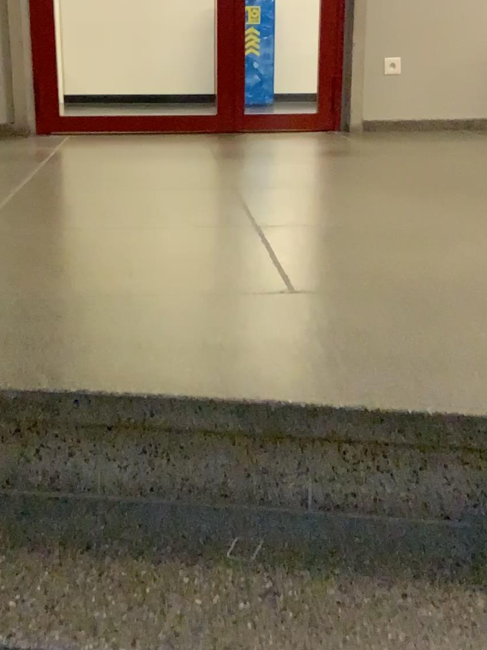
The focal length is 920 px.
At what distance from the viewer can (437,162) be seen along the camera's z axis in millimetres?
3697

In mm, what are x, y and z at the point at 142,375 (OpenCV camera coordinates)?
(-147, 72, 1336)

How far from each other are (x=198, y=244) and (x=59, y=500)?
37.5 inches

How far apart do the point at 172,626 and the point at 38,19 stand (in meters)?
4.28

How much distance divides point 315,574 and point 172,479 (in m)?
0.26

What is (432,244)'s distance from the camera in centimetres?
216

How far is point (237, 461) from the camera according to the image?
1.30 metres

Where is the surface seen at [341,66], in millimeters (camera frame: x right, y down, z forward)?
(521, -1369, 4864)

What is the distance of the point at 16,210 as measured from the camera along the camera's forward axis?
2.59 metres

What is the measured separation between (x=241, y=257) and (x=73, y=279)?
1.29 feet

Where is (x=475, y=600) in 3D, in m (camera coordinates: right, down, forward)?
(0.27, 0.32, 1.12)

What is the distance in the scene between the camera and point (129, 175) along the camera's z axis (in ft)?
10.7

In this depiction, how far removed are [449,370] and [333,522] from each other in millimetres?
285

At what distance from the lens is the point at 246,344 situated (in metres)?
1.46

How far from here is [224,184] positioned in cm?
307

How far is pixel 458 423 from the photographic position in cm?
124

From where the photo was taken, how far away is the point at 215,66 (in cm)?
491
